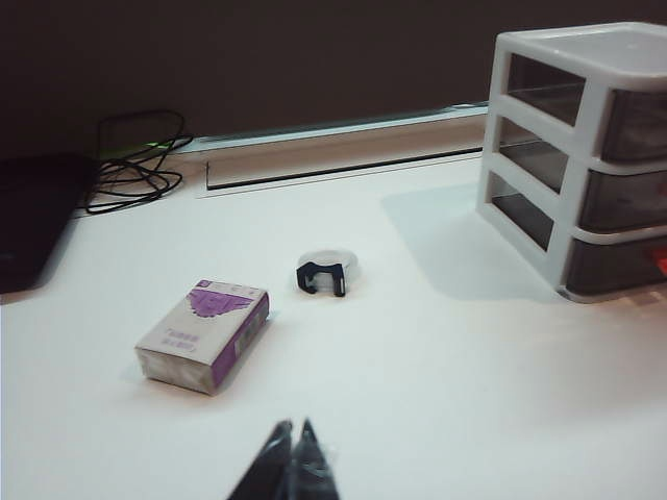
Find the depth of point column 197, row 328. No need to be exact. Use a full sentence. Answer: The camera sees point column 197, row 328 at a depth of 30 centimeters.
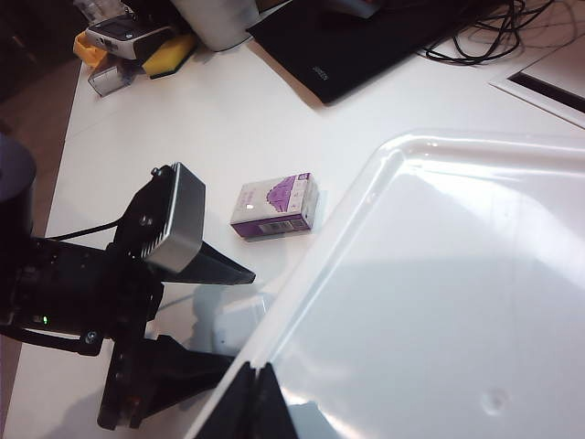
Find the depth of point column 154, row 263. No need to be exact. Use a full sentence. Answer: The camera sees point column 154, row 263 at a depth of 22 centimeters.
